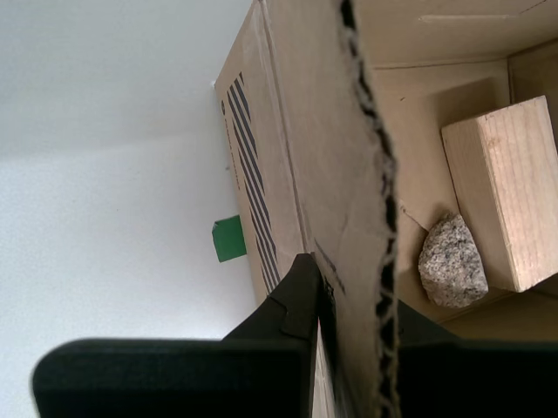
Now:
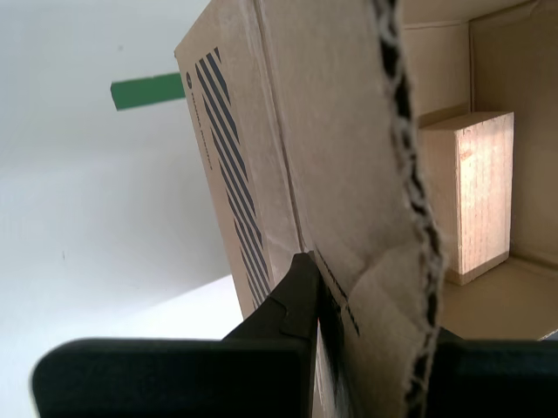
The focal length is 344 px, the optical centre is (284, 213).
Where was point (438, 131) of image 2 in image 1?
moved
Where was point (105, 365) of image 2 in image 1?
on the gripper
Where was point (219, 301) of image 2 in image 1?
hidden
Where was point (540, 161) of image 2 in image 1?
out of view
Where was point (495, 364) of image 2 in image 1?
on the gripper
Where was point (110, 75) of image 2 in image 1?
out of view
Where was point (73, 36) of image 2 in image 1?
out of view
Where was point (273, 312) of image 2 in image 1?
on the gripper
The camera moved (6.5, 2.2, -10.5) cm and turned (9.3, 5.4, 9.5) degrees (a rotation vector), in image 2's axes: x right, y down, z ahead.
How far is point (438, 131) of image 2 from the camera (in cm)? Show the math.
Same point in image 1: it moved, so can't triangulate
Depth ≈ 23.0 cm
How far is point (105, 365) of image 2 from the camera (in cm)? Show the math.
Same point in image 1: it moves with the camera, so can't triangulate
Depth ≈ 3.5 cm
